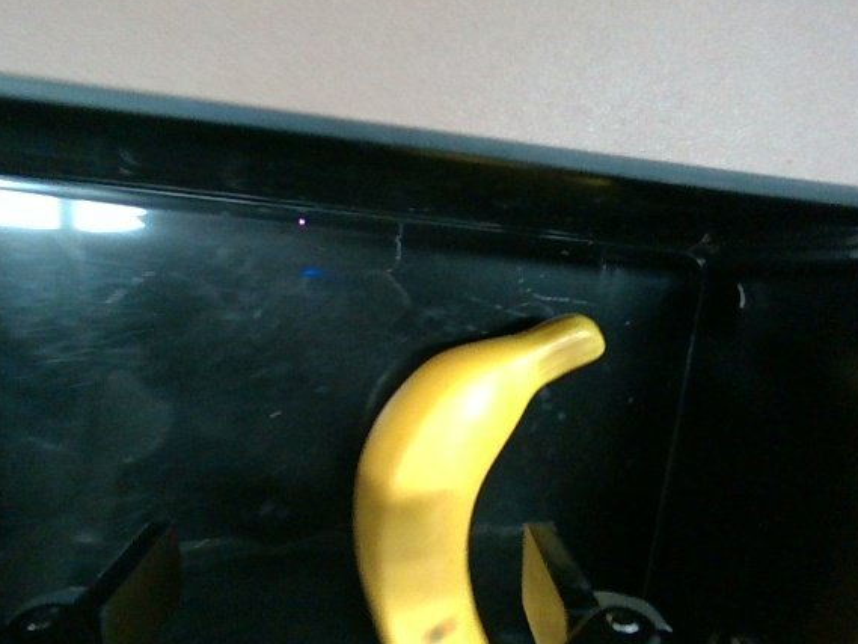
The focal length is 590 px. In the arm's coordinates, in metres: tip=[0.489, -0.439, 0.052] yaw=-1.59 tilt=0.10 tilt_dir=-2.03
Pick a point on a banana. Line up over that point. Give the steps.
Banana: at (435, 496)
Where the gripper would land: (348, 509)
Gap right in the picture ≈ 0.027 m
Gap up in the picture ≈ 0.011 m
Picture right, in the arm's axes = (cos(yaw), sin(yaw)) = (cos(-1.59), sin(-1.59)) = (-0.019, -1.000)
Picture up, in the arm's axes = (-sin(yaw), cos(yaw)) = (1.000, -0.019)
Move = gap right × picture right + gap up × picture up = 0.027 × (-0.019, -1.000) + 0.011 × (1.000, -0.019) = (0.010, -0.027) m
Target = tip + move = (0.489, -0.439) + (0.010, -0.027) = (0.499, -0.466) m
Length of the move = √(0.010² + (-0.027)²) = 0.029 m
Lined up before moving (within 0.02 m)? 0.029 ≥ 0.02, so no
